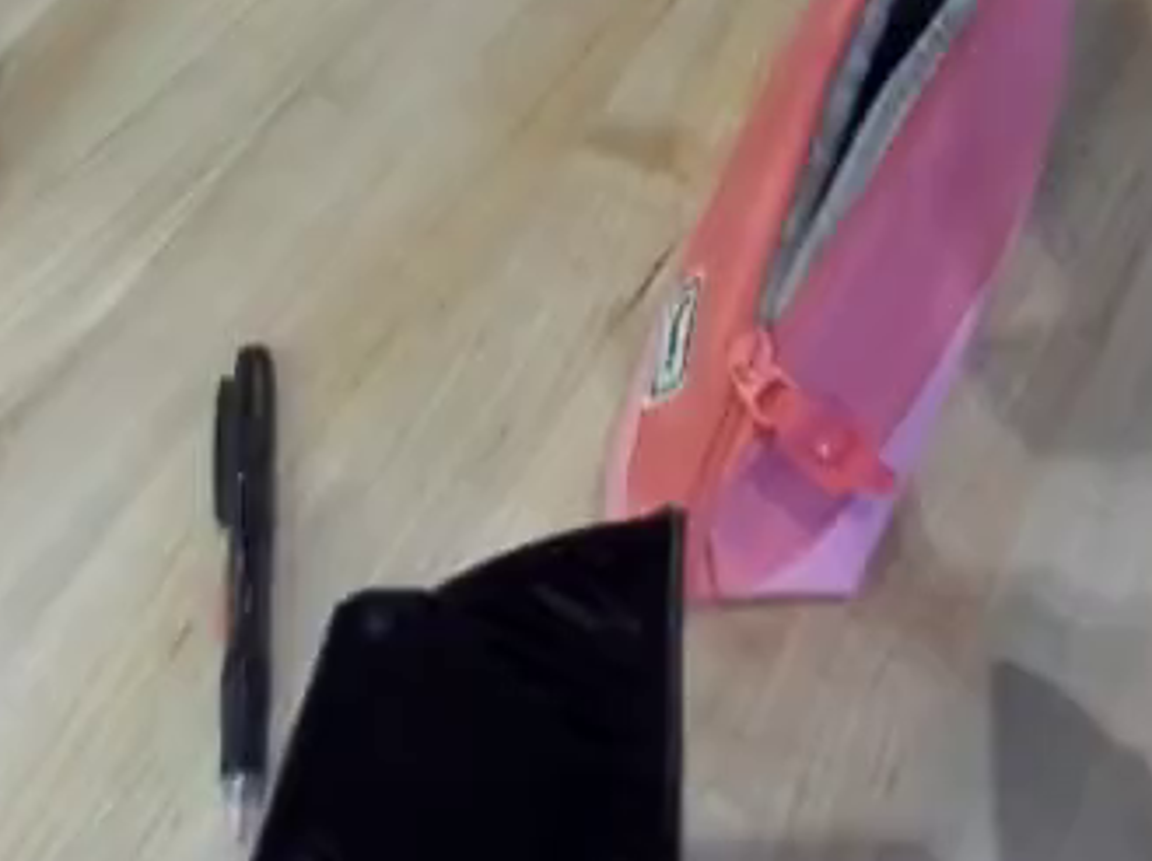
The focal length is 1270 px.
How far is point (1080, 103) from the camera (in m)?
0.439
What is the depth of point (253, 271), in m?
0.397
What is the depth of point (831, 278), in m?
0.304
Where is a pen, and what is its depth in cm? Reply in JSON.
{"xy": [250, 390], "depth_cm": 37.2}
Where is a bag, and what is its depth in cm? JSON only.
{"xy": [873, 201], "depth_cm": 31.5}
